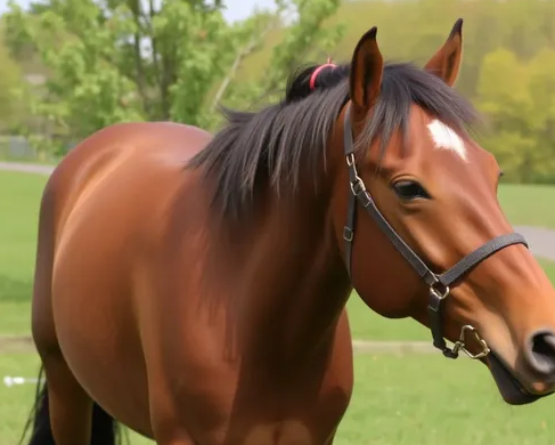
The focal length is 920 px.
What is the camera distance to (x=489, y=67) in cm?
5988

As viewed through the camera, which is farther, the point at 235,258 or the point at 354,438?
the point at 354,438

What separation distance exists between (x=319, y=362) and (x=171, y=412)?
17.2 inches

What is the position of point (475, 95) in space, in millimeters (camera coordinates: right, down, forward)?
(13448, -8618, 62483)

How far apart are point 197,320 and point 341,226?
51 cm

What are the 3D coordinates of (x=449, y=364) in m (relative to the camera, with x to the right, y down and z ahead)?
(1.57, 1.29, 8.34)

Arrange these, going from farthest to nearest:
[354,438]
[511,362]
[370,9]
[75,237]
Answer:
[370,9] > [354,438] > [75,237] > [511,362]

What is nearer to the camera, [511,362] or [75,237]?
[511,362]

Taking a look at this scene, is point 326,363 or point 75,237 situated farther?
point 75,237

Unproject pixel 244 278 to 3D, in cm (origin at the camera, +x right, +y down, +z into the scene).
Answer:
(-9, 16, 255)

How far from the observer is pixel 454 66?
8.49 feet

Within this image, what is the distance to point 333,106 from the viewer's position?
7.87 feet

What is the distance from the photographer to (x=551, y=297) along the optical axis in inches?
78.9

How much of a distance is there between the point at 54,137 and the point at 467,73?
57715mm

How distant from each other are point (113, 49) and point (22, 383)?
479cm

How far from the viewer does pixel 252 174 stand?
2.51 m

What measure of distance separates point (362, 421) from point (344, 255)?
4219 mm

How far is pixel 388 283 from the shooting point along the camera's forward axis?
222 cm

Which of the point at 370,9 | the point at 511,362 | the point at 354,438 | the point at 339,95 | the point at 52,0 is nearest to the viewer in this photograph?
the point at 511,362

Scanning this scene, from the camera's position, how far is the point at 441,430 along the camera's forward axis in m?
6.10

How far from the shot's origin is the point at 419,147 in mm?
2198

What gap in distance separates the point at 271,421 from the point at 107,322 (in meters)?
0.70

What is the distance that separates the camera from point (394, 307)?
87.8 inches
